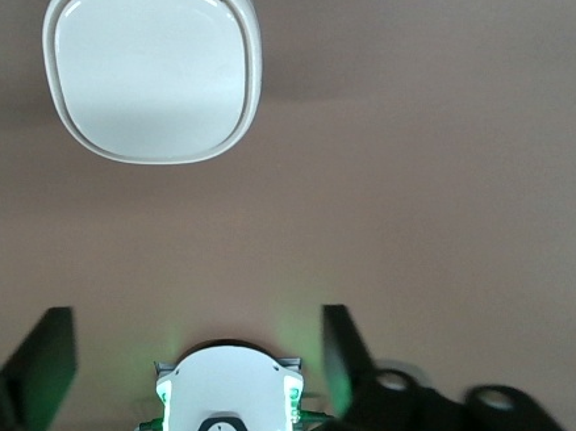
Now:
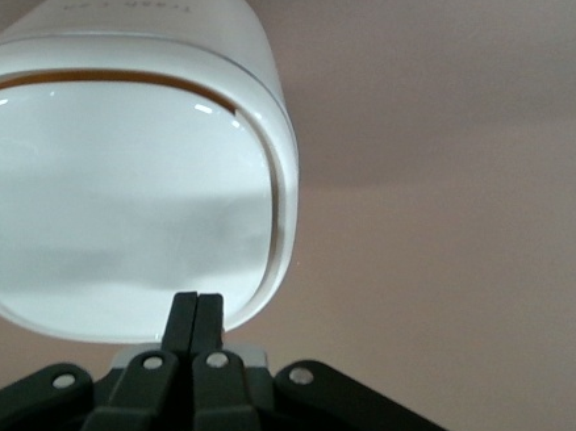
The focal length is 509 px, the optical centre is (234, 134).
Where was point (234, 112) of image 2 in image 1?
[222, 0]
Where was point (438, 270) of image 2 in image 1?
[383, 168]
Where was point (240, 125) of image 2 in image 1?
[223, 3]
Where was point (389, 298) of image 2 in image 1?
[348, 194]
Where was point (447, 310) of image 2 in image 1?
[393, 204]
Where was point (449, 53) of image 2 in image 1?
out of view
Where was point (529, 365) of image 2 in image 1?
[462, 254]
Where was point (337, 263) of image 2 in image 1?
[306, 164]
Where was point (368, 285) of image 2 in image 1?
[331, 183]
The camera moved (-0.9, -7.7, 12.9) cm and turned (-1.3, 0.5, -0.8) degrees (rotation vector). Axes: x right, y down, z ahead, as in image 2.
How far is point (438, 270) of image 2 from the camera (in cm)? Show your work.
Match in image 1: (383, 168)
Lens distortion: small
Without the rotation = (383, 168) rotated by (1.3, -0.5, 0.8) degrees = (378, 158)
Shift in y = 158 - 270 = -112 px
Pixels from centre = 158 - 134 = 24 px
Depth = (focal length · move down - pixels from centre · move ahead) / shift = (509 · (-7.7) - 24 · 12.9) / (-112) = (-3919.3 - 309.6) / (-112) = -4228.9 / (-112) = 37.8 cm
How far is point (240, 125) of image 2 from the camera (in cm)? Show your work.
Match in image 1: (223, 3)
Lens distortion: small
Without the rotation = (223, 3) rotated by (1.3, -0.5, 0.8) degrees = (220, -10)
Shift in y = -10 - 125 = -135 px
Pixels from centre = -10 - 134 = -144 px
Depth = (focal length · move down - pixels from centre · move ahead) / shift = (509 · (-7.7) - (-144) · 12.9) / (-135) = (-3919.3 - (-1857.6)) / (-135) = -2061.7 / (-135) = 15.3 cm
